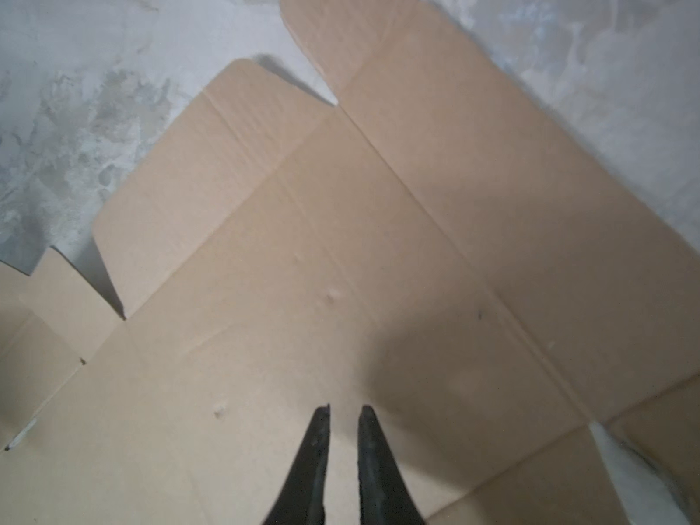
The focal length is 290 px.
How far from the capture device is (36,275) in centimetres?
17.2

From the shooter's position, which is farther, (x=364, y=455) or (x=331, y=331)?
(x=331, y=331)

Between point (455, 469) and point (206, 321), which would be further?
point (206, 321)

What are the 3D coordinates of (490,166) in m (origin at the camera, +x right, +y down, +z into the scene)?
(0.051, -0.033, 0.109)

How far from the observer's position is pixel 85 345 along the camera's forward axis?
0.168m

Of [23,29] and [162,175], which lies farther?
[23,29]

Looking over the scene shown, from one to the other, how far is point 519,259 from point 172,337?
0.158 metres

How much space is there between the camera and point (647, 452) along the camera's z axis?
0.298ft

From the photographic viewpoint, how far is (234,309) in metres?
0.136

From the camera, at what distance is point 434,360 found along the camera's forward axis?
110mm

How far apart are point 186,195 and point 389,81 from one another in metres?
0.112

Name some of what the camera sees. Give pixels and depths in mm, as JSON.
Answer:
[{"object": "broad flat panel", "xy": [337, 272], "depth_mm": 123}]

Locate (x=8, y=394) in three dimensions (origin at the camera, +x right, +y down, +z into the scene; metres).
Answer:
(-0.229, 0.083, 0.193)

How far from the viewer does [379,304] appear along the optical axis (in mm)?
117

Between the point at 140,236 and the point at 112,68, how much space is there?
113mm

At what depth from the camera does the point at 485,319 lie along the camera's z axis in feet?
0.348

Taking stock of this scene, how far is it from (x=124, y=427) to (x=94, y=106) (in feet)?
0.611

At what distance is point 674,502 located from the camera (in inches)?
3.48
